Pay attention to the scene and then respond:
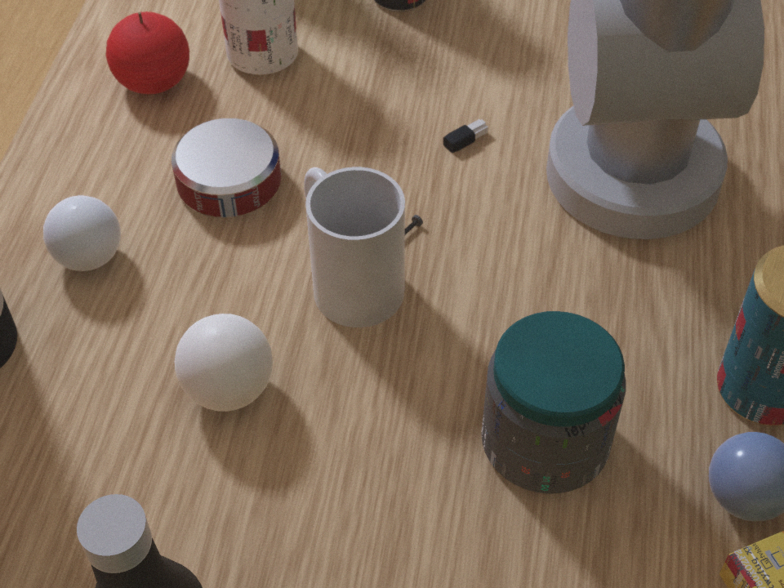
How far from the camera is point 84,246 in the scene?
34.53 inches

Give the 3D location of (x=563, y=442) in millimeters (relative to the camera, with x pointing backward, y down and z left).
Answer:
(-737, 91, -105)

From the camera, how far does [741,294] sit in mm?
899

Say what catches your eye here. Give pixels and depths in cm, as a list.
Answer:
- ball (82, 233): 87.4 cm
- jar (553, 402): 72.5 cm

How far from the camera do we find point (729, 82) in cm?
83.1

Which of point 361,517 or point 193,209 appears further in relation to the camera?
point 193,209

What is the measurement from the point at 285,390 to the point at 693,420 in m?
0.286

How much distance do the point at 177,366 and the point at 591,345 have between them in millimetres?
275

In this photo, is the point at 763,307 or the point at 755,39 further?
the point at 755,39

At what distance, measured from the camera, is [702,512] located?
785mm

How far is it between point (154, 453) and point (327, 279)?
0.169m

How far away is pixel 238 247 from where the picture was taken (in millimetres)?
930

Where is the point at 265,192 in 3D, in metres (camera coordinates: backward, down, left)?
(-0.943, -0.080, 0.100)

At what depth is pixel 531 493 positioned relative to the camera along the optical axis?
79.4 cm

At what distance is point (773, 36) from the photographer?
1085mm

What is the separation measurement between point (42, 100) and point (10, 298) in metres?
0.219

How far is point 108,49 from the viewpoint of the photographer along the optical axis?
100.7cm
